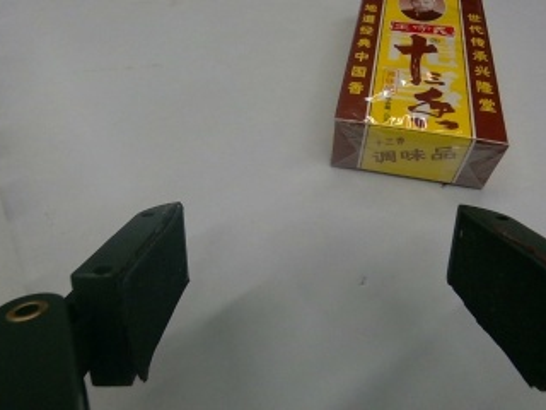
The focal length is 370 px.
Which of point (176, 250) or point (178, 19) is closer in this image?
point (176, 250)

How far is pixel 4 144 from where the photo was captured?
0.165m

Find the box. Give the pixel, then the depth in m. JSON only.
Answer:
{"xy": [418, 84], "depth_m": 0.139}

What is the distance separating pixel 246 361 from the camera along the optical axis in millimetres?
107

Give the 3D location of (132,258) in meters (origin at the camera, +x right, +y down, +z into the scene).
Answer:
(-0.026, 0.010, 0.069)

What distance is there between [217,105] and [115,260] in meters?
0.121

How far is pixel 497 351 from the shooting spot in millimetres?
105

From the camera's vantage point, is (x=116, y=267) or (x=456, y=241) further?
(x=456, y=241)

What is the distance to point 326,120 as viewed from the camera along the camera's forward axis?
16.5cm

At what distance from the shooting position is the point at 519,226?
0.079 m

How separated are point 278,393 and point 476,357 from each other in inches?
2.26

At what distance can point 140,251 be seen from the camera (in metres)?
0.072

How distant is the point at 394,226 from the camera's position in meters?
0.131

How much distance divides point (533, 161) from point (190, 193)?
0.451ft

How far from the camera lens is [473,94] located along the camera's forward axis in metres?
0.134

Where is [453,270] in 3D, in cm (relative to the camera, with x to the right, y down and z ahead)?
(4.6, 1.7, 9.4)

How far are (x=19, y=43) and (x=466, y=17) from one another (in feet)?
0.786

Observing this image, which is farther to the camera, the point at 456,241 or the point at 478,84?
the point at 478,84
